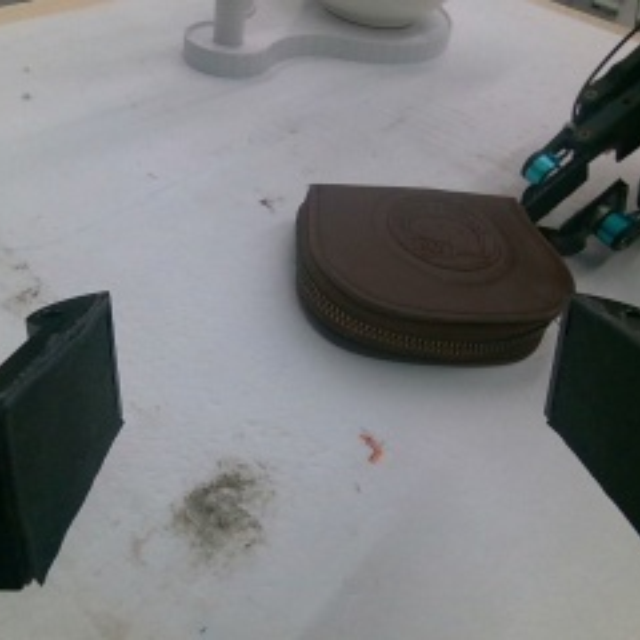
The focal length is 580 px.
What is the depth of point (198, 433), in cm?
18.2
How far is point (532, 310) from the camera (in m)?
0.210
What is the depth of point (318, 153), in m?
0.317
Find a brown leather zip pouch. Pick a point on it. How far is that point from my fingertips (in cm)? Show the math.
Where the fingertips would meet: at (335, 352), depth ≈ 11.2 cm
Brown leather zip pouch: at (430, 268), depth ≈ 21.6 cm
Forward = object depth − fingertip depth = 21.6 − 11.2 = 10.4 cm
Right of the fingertips ≈ 4.6 cm
Down from the fingertips ≈ -2.5 cm
Straight-line distance = √(forward² + right² + down²) = √(10.4² + 4.6² + (-2.5)²) = 11.6 cm
